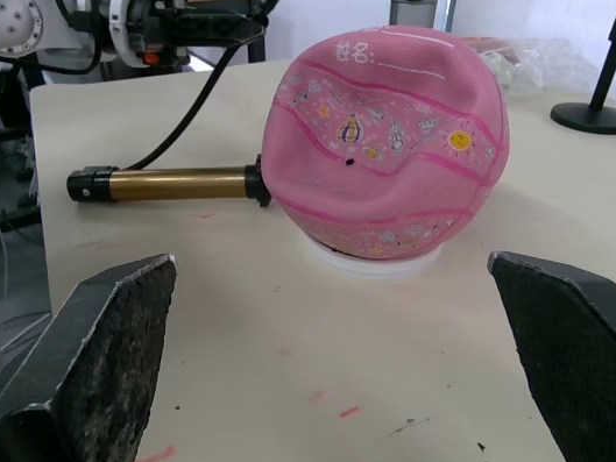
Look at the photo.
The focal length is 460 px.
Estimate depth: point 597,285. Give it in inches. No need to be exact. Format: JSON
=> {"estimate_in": 3}
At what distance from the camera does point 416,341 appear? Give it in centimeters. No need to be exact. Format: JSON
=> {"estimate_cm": 27}
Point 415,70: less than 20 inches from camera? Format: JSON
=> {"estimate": true}
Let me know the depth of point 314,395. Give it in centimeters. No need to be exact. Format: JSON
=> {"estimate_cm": 24}
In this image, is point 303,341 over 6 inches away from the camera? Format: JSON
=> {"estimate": true}
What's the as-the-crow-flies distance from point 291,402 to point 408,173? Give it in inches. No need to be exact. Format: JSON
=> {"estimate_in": 6}
